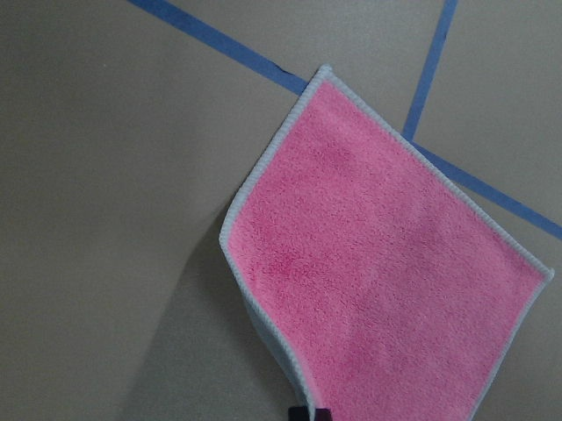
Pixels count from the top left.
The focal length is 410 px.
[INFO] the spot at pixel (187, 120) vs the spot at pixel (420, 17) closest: the spot at pixel (187, 120)
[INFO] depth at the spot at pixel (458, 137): 29.5 cm
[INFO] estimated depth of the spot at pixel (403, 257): 28.1 cm
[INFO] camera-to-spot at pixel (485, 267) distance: 30.8 cm
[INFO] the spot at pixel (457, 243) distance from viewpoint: 29.8 cm
